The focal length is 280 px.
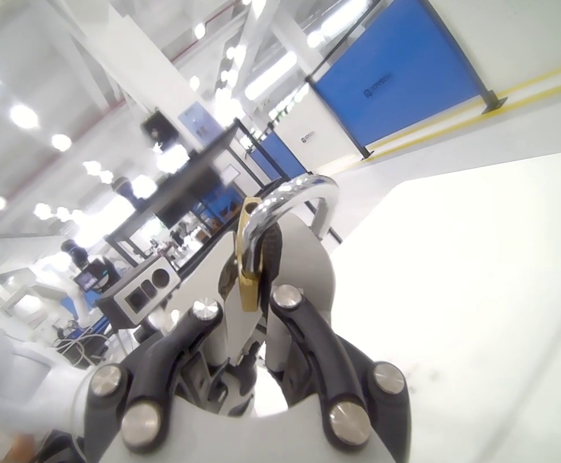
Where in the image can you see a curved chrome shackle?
(293, 192)

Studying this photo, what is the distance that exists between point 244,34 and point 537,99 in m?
4.86

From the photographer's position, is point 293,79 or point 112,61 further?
point 293,79

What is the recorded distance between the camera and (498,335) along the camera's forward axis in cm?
27.9

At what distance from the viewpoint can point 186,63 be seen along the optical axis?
15.709 feet

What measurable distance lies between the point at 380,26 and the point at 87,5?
2.80m

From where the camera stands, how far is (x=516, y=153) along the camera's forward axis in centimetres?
153.4

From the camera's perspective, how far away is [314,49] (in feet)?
16.20

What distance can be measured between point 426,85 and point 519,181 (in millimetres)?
2380

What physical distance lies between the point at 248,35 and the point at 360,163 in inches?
136.92

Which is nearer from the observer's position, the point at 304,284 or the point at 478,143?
the point at 304,284

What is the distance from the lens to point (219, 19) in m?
4.72

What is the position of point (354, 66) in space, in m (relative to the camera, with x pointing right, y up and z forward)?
(0.679, 1.519, 2.617)

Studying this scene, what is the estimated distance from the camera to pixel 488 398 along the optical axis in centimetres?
24.1

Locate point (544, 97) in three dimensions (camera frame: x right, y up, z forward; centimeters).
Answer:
(157.0, 79.3, 166.9)

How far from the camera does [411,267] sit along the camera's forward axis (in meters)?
0.45

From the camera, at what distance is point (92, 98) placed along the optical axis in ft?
13.37

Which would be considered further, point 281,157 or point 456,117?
point 281,157
